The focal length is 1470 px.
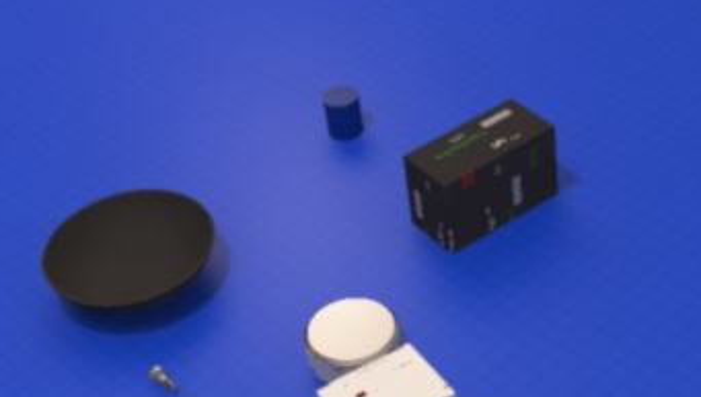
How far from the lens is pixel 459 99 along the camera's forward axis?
1.598 metres

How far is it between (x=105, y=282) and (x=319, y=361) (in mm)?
272

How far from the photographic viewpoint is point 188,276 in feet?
4.461

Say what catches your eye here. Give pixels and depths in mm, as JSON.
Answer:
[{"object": "bowl", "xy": [128, 249], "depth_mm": 1465}, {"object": "cylinder", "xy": [344, 112], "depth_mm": 1544}]

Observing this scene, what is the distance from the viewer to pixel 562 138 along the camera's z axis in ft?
4.990

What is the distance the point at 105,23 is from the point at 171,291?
1.884 feet

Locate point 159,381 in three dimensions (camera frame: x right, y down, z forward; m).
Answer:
(-0.172, 0.164, 1.310)

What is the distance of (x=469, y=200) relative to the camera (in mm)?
1380

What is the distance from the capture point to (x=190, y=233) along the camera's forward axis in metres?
1.450

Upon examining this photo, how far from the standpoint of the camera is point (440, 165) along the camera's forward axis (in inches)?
54.13

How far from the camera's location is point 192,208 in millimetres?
1450

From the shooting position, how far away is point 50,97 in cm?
170.8

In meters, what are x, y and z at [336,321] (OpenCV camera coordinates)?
(-0.013, 0.110, 1.301)
